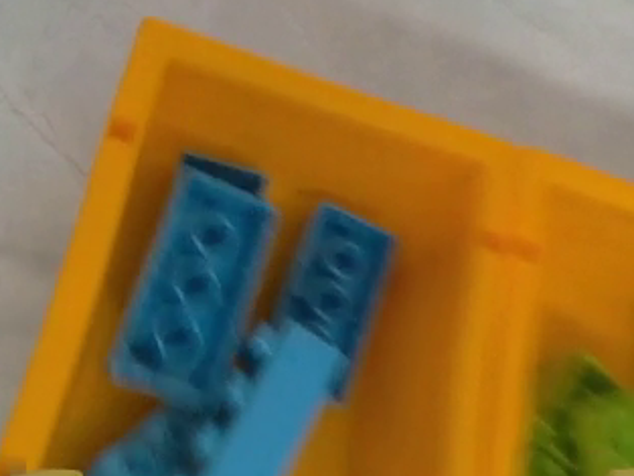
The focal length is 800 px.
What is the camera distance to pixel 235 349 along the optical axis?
0.788 feet

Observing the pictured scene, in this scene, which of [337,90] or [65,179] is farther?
[65,179]

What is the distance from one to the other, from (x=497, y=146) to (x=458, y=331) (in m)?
0.059

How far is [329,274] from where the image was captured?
27.5 centimetres

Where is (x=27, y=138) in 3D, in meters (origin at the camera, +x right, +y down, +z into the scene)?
(-0.100, -0.035, 0.277)

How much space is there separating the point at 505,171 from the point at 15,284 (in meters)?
0.162

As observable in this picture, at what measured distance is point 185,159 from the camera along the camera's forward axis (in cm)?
26.4

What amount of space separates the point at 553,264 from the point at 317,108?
0.431 feet

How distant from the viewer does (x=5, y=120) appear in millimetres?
277

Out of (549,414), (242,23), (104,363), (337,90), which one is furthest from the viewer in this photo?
(242,23)

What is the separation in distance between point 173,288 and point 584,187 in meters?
0.132

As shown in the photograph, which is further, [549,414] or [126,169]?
[549,414]

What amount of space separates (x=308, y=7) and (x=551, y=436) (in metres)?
0.194

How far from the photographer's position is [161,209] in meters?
0.269

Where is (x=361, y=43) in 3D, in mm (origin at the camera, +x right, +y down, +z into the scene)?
(19, -82, 333)

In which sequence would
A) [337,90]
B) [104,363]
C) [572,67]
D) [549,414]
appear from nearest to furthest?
[337,90] < [104,363] < [549,414] < [572,67]

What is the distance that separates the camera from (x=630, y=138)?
0.368 meters

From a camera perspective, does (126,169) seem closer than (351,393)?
Yes

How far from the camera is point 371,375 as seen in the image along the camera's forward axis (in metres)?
0.283

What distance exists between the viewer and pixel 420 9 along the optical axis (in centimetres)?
34.7

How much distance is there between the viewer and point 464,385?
8.73 inches

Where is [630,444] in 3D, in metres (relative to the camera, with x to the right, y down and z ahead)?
(0.111, 0.073, 0.279)

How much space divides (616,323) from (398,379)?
0.404 ft
